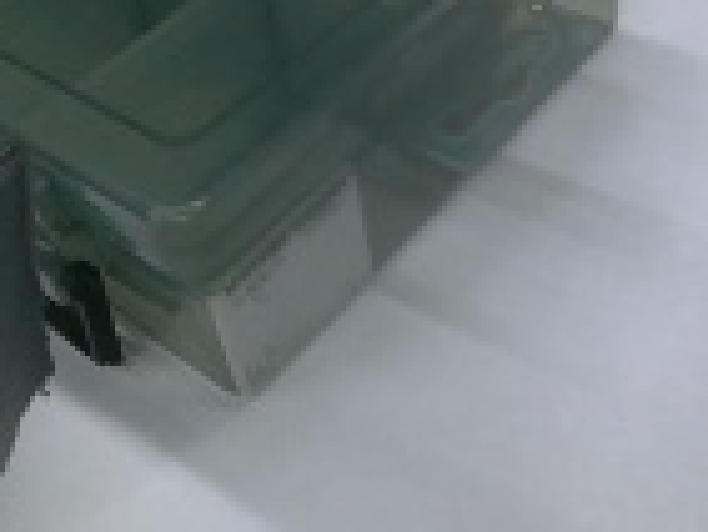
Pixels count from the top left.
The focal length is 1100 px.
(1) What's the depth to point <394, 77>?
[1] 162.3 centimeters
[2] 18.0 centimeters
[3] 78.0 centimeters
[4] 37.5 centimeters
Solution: [2]
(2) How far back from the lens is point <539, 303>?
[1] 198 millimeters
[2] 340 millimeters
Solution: [1]
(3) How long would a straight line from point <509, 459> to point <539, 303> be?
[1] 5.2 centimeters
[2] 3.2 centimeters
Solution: [2]
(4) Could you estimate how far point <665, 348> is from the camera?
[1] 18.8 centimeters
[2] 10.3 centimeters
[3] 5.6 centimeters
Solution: [1]
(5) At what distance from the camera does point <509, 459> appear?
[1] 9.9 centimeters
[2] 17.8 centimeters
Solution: [2]
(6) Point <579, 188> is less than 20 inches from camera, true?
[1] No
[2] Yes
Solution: [2]
